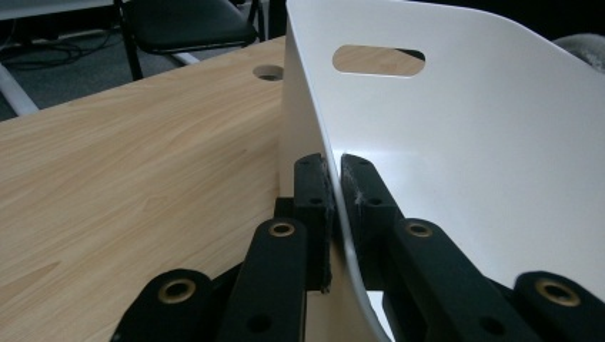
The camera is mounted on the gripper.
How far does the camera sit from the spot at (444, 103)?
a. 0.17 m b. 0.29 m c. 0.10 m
b. 0.29 m
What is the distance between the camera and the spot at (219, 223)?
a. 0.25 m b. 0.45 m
a. 0.25 m
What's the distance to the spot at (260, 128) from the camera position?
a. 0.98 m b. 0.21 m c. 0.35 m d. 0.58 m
c. 0.35 m
